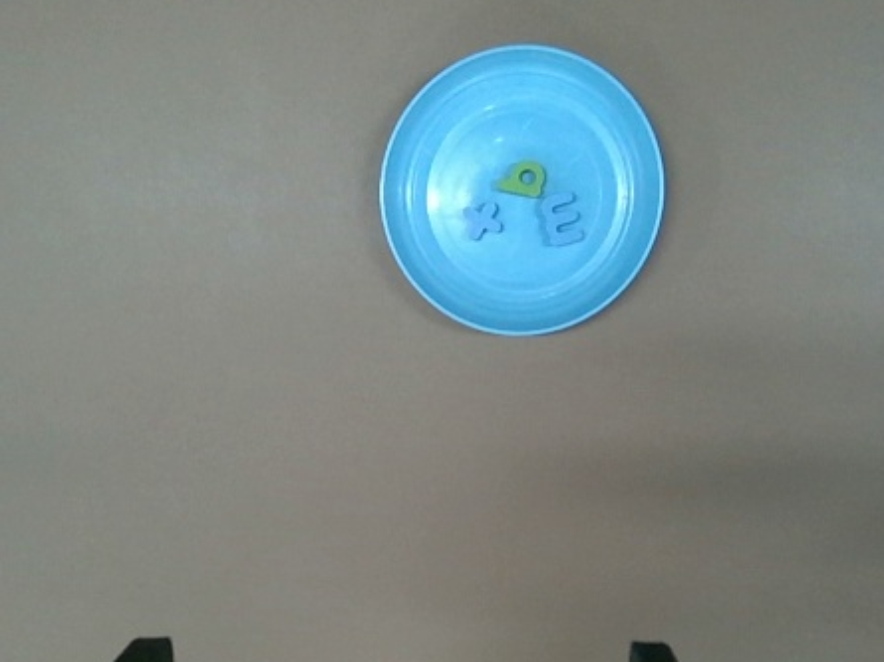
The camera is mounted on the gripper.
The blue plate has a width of 19.9 cm.
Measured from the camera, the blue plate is 56.0 cm away.
